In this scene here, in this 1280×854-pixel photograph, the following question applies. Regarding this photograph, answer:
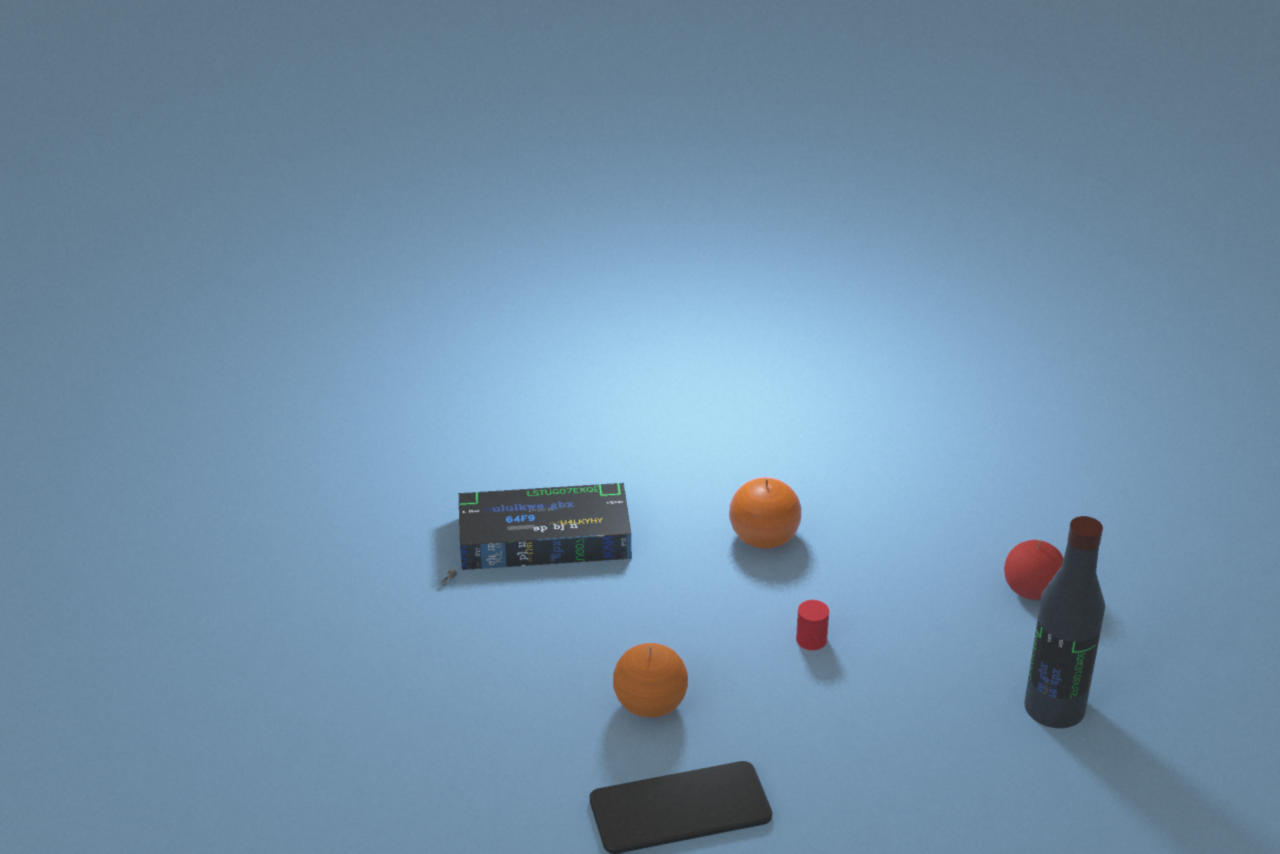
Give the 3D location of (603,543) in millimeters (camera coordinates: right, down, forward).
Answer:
(-39, 126, 2038)

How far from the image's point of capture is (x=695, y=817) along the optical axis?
1.746m

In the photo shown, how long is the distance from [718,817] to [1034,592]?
1.467 feet

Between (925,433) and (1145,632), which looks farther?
(925,433)

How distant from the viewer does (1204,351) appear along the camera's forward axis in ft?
7.789

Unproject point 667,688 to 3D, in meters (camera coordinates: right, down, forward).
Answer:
(0.027, 0.252, 1.823)

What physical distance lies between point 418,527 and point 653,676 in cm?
40.3

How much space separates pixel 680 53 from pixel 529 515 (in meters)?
1.250

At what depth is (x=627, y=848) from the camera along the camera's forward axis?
172.0cm

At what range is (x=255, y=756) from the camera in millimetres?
1822

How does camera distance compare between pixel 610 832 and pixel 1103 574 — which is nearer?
pixel 610 832

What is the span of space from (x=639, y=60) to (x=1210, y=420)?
120.2cm

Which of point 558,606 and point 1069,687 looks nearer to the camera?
point 1069,687

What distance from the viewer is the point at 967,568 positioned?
2.041m

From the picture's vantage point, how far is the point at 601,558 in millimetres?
2050

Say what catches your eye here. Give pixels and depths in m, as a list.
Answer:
- bottle (1067, 632): 1.774 m
- box (544, 526): 2.045 m

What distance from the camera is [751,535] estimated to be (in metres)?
2.034

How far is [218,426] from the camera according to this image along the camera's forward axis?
2.255 m
